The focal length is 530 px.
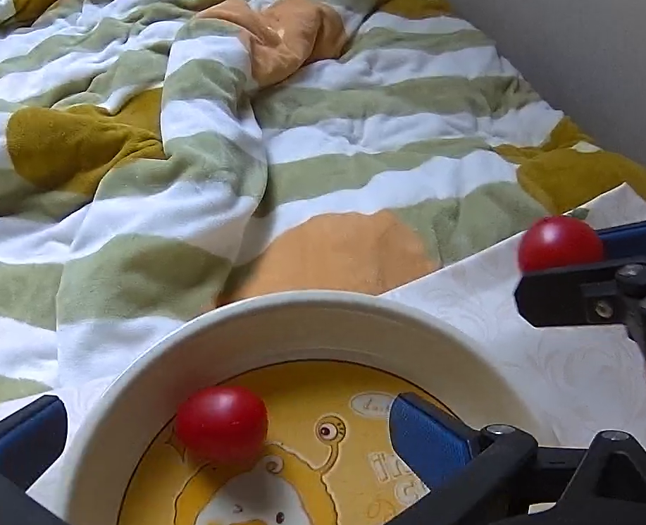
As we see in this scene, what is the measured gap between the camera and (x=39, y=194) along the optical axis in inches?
18.72

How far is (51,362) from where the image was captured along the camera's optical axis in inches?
14.37

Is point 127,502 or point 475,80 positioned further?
point 475,80

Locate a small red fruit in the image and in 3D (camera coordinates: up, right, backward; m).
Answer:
(222, 423), at (-0.058, -0.035, -0.180)

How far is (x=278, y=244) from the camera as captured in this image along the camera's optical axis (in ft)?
1.56

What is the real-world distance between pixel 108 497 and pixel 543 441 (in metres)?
0.17

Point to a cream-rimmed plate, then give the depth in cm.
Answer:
(299,335), 21.6 cm

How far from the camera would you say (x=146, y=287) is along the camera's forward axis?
38.3 centimetres

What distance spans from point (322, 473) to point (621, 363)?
0.20m

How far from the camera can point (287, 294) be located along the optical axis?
0.21 metres

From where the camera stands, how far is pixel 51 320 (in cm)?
39.6

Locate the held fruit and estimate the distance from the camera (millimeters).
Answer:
(560, 244), 165 millimeters

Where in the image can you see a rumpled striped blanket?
[88,106]

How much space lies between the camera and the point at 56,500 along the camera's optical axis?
0.14 meters

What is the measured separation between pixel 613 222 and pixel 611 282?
0.24 metres

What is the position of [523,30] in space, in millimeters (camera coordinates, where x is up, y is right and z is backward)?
(458, 418, -931)

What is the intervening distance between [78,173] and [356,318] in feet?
1.28

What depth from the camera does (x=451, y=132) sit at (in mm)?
657

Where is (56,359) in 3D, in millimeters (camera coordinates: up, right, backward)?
(-76, -207, -368)

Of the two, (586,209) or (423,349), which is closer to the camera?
(423,349)

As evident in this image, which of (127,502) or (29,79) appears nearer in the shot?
(127,502)
